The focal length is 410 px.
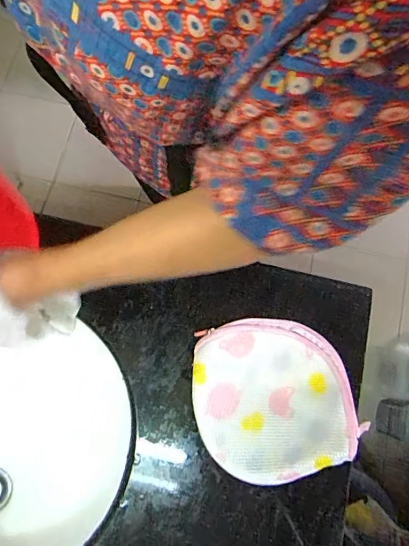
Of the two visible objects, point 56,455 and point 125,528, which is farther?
point 56,455

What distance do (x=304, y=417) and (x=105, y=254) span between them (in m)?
0.287

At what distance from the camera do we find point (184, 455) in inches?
19.18

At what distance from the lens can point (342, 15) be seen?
0.438 ft

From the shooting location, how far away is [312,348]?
0.494m

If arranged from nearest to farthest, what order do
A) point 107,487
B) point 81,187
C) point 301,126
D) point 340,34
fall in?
point 340,34
point 301,126
point 107,487
point 81,187

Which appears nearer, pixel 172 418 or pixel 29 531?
pixel 172 418

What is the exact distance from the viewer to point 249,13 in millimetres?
163

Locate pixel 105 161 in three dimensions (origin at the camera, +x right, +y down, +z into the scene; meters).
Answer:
(-0.338, -0.386, 1.393)

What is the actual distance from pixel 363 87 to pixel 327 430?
15.14 inches

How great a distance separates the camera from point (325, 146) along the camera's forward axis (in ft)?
0.634

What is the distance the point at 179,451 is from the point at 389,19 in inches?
18.62

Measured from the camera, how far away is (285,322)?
20.15 inches

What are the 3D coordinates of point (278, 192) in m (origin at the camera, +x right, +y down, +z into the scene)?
(0.046, -0.050, 0.248)

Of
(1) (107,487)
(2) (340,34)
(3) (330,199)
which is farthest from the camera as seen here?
(1) (107,487)

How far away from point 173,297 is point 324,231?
31.2cm

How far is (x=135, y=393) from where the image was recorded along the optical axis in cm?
50.9

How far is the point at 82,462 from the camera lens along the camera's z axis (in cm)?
62.0

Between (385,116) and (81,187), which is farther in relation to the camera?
(81,187)

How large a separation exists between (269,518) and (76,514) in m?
0.291

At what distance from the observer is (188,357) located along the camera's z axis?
0.515 metres

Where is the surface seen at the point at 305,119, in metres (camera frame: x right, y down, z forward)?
(0.047, -0.071, 0.184)

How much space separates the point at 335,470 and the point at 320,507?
43mm
